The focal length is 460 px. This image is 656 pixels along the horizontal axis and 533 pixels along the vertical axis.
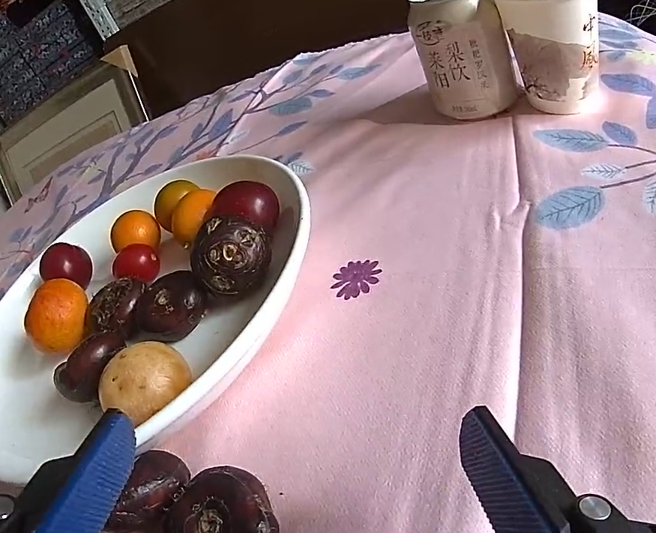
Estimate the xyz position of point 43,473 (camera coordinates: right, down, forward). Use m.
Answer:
(-0.058, 0.042, 0.075)

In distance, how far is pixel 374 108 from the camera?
36.1cm

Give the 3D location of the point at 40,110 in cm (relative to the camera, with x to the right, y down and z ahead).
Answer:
(-86.3, -48.8, 115.0)

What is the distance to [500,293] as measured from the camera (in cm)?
18.6

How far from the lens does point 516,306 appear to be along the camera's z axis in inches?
6.98

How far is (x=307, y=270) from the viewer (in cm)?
24.4

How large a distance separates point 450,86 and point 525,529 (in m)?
0.278

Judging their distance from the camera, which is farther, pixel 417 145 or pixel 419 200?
pixel 417 145

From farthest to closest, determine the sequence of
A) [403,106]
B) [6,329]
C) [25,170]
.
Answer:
[25,170] > [403,106] > [6,329]

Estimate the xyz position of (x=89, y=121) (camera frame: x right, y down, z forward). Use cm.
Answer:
(-66.9, -42.1, 114.4)

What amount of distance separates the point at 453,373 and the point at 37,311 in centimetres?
23.1

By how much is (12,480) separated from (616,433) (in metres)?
0.236

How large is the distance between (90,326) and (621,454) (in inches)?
10.29

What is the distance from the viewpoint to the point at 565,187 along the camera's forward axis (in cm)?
21.4

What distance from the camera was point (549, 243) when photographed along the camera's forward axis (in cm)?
19.3

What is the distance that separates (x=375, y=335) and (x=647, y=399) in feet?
0.378

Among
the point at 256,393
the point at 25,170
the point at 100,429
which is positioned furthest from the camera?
the point at 25,170

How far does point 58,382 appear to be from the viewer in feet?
0.633

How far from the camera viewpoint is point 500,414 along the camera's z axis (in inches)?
5.83

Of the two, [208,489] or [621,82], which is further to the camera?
[621,82]

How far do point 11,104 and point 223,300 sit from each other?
156.1 centimetres

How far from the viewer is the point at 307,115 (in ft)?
1.292

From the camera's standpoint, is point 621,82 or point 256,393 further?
point 621,82
